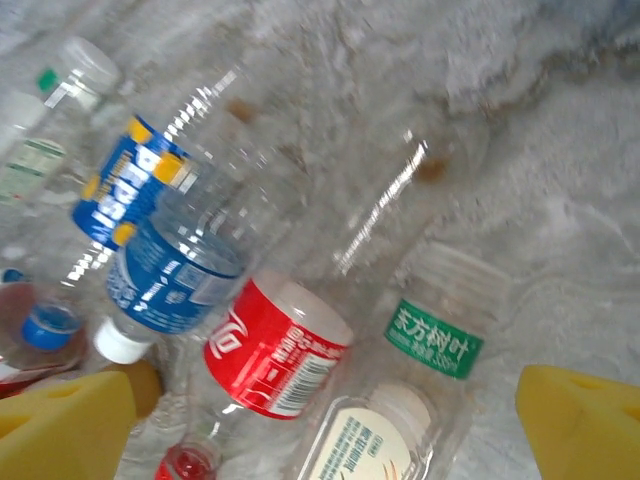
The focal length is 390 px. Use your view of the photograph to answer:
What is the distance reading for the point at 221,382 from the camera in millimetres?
174

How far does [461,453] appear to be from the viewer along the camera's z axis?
186 mm

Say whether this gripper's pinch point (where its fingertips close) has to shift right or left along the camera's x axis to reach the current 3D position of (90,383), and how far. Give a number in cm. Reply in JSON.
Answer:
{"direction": "left", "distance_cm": 5.1}

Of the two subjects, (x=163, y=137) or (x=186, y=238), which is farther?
(x=163, y=137)

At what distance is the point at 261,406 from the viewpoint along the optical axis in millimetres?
172

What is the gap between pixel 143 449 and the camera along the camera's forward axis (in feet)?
0.859

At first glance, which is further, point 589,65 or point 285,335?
point 589,65

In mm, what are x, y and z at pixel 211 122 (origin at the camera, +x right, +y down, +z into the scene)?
(-71, -76, 251)

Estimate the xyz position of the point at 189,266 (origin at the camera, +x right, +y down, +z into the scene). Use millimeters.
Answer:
(-68, 13, 202)

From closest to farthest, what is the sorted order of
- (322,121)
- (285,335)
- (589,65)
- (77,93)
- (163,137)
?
(285,335) → (589,65) → (163,137) → (322,121) → (77,93)

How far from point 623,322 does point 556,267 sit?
0.034m

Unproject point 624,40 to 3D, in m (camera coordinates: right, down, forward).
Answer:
(0.146, -0.096, 0.186)

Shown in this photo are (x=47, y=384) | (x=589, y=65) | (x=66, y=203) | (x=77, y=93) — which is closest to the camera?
(x=589, y=65)

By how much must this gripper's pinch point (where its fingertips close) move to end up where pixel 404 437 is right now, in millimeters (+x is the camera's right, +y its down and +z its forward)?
(31, 40, 56)

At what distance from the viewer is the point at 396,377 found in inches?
7.51

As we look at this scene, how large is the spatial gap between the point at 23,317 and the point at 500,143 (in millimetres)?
320

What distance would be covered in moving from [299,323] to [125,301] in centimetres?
10.1

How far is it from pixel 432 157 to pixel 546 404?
155 mm

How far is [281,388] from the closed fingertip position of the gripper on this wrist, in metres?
0.087

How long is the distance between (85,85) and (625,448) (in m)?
0.370

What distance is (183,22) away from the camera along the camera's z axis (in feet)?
1.031

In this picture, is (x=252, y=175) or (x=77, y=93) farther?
(x=77, y=93)

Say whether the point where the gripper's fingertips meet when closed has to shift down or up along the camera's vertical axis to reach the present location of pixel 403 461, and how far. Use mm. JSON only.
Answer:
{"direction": "down", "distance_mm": 48}

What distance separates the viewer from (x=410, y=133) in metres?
0.222

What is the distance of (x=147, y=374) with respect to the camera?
253 millimetres

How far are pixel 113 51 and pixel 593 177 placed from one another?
38.0 cm

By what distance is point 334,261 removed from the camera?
0.228 metres
